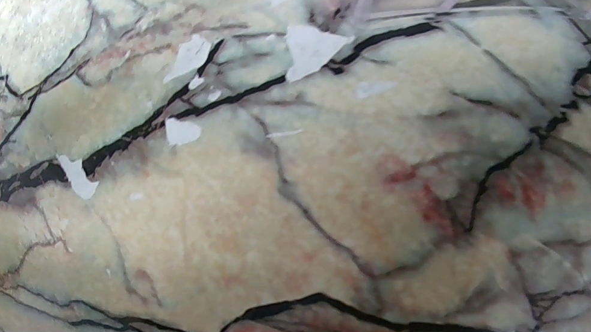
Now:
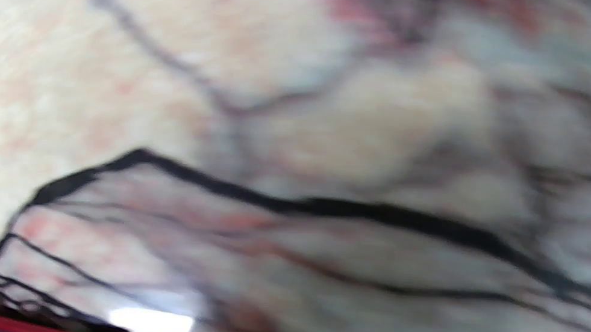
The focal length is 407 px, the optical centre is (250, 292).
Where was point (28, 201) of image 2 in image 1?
[240, 316]
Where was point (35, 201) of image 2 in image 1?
[245, 317]
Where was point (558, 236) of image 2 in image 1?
[549, 330]
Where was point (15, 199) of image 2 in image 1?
[230, 314]
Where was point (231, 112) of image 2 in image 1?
[371, 276]
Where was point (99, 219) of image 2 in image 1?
[292, 331]
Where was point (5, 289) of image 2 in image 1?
out of view
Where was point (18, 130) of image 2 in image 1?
[232, 271]
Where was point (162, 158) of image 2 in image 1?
[333, 299]
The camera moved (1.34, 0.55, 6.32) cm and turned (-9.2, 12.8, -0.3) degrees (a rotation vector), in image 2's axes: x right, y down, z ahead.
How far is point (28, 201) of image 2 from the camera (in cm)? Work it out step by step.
Same point in image 1: (240, 316)
Lens distortion: too large to triangulate
Depth ≈ 7.8 cm
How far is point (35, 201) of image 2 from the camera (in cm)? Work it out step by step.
Same point in image 1: (245, 317)
Lens distortion: too large to triangulate
Depth ≈ 7.7 cm
